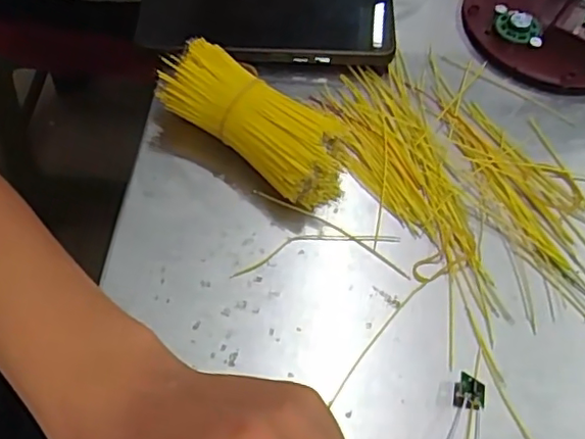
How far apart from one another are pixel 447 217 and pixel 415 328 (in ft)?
0.215

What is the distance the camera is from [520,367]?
0.982 ft

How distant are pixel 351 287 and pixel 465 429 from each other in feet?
0.281

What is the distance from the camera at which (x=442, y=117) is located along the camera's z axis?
368 mm

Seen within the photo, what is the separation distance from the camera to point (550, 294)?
321 mm

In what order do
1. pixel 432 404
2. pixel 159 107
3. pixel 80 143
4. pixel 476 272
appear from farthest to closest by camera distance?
pixel 80 143
pixel 159 107
pixel 476 272
pixel 432 404

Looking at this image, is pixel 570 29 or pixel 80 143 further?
pixel 80 143

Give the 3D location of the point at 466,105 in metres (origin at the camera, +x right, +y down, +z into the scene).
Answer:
(0.106, -0.070, 0.376)

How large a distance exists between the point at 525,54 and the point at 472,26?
0.040 m

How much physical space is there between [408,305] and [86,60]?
2.267 feet

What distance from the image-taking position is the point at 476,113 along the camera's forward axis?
0.374 metres

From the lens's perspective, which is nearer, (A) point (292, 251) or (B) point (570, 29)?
(A) point (292, 251)

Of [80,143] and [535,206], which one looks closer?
[535,206]

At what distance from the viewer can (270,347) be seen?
29.8 centimetres

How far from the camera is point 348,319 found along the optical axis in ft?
1.006

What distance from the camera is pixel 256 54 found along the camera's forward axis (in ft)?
1.254

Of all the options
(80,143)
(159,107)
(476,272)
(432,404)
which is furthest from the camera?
(80,143)

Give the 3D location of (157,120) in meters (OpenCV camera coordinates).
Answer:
(-0.080, -0.059, 0.364)

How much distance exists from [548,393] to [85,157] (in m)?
1.307

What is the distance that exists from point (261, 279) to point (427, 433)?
10.9 cm

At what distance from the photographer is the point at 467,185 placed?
34.5 cm

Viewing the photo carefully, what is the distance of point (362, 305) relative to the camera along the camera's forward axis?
12.24 inches

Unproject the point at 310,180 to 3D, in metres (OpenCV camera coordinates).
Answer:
(0.009, -0.020, 0.314)
